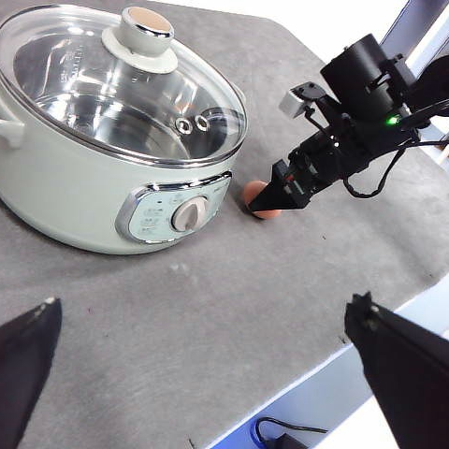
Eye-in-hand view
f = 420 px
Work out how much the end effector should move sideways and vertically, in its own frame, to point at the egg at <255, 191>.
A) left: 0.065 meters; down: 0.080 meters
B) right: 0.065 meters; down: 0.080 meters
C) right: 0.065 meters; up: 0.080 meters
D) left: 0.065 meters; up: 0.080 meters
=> B) right: 0.065 meters; down: 0.080 meters
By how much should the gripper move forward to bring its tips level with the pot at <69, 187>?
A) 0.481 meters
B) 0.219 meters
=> B) 0.219 meters
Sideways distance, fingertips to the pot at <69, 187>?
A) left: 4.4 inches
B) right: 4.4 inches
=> A) left: 4.4 inches
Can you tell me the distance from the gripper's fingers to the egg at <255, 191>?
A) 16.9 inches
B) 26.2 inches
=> A) 16.9 inches
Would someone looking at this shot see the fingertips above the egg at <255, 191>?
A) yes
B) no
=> B) no
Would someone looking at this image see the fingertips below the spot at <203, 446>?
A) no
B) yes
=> A) no
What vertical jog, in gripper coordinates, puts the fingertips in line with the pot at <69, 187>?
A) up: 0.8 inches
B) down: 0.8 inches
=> B) down: 0.8 inches
